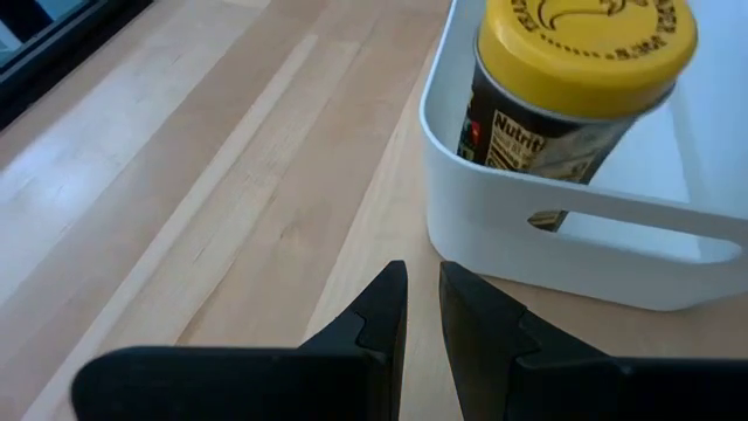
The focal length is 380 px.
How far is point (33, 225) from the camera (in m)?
0.200
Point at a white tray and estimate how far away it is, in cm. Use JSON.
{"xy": [656, 264], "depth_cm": 12.7}
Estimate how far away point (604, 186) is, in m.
0.194
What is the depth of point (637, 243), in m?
0.174
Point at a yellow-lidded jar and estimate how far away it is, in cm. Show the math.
Location: (582, 59)
Endpoints: (476, 66), (664, 96)
Size in pixels = sqrt((664 - 476)**2 + (96 - 66)**2) = 190 px
Actual size ~ 4.4 cm
Depth = focal length * actual size / size in pixels = 380 * 4.4 / 190 = 8.8 cm
